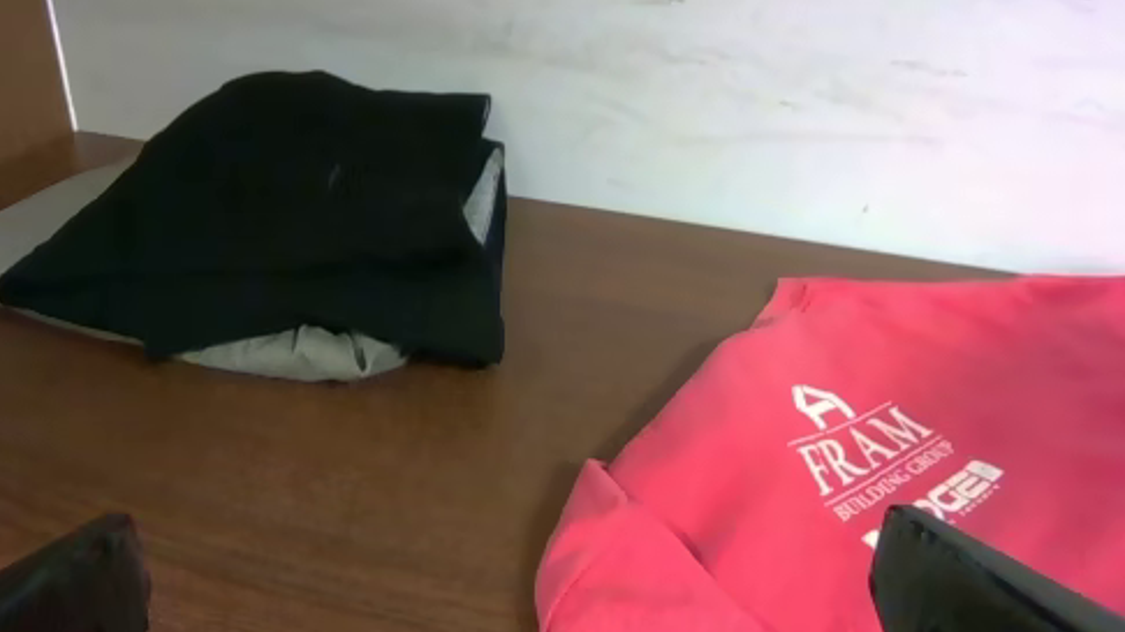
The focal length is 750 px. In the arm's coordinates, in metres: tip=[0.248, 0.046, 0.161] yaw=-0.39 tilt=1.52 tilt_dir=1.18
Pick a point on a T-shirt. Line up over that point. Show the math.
T-shirt: at (1024, 447)
Going straight down, the gripper lands: below the image
Offset right in the image ≈ 0.283 m
Offset up in the image ≈ 0.236 m
Image right, in the arm's axes = (cos(yaw), sin(yaw)) = (cos(-0.39), sin(-0.39)) = (0.925, -0.380)
Image up, in the arm's axes = (-sin(yaw), cos(yaw)) = (0.380, 0.925)
Move = offset right * image right + offset up * image up = 0.283 * (0.925, -0.380) + 0.236 * (0.380, 0.925) = (0.351, 0.111) m
New position = tip + move = (0.248, 0.046) + (0.351, 0.111) = (0.599, 0.157) m
Length of the move = sqrt(0.351^2 + 0.111^2) = 0.368 m
Already lined up (within 0.02 m)? 0.368 >= 0.02, so no
